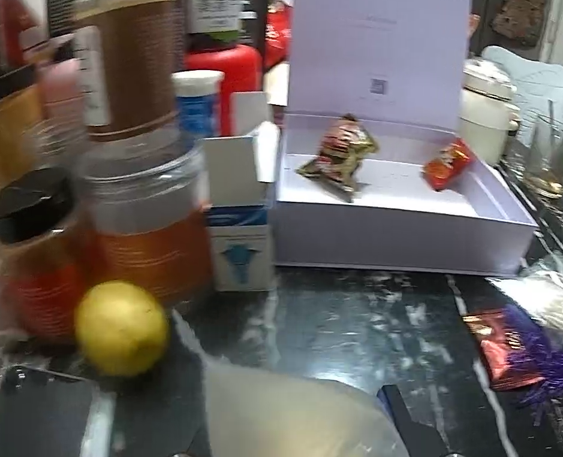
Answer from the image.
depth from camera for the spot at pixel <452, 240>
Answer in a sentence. From the viewpoint of this photo, the spot at pixel <452, 240> is 0.272 m away.
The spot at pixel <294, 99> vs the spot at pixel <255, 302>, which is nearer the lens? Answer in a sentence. For the spot at pixel <294, 99> versus the spot at pixel <255, 302>, closer to the camera is the spot at pixel <255, 302>.
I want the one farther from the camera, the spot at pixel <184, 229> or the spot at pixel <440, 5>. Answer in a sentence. From the camera's viewpoint, the farther of the spot at pixel <184, 229> and the spot at pixel <440, 5> is the spot at pixel <440, 5>.
